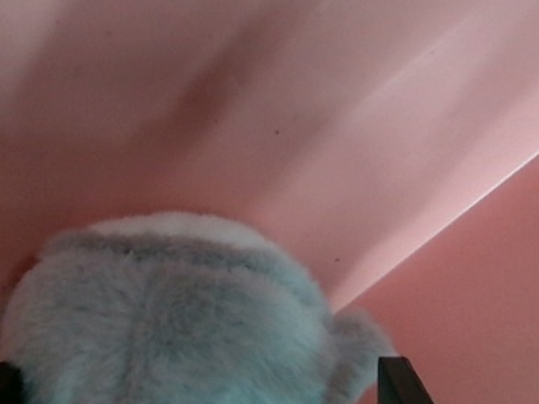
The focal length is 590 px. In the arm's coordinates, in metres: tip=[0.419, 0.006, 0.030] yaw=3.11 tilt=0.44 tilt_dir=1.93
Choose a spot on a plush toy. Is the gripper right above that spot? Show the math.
Plush toy: at (190, 368)
Spot straight below the gripper: (204, 368)
Offset right in the image: about -0.005 m
Offset up in the image: about 0.023 m
Image right, in the arm's axes = (cos(yaw), sin(yaw)) = (cos(3.11), sin(3.11)) = (-1.000, 0.032)
Image up, in the arm's axes = (-sin(yaw), cos(yaw)) = (-0.032, -1.000)
Move = offset right * image right + offset up * image up = -0.005 * (-1.000, 0.032) + 0.023 * (-0.032, -1.000) = (0.004, -0.023) m
Goal = tip + move = (0.419, 0.006) + (0.004, -0.023) = (0.423, -0.017) m
Length of the move = sqrt(0.004^2 + (-0.023)^2) = 0.023 m
Lined up (within 0.02 m)? 0.023 >= 0.02, so no
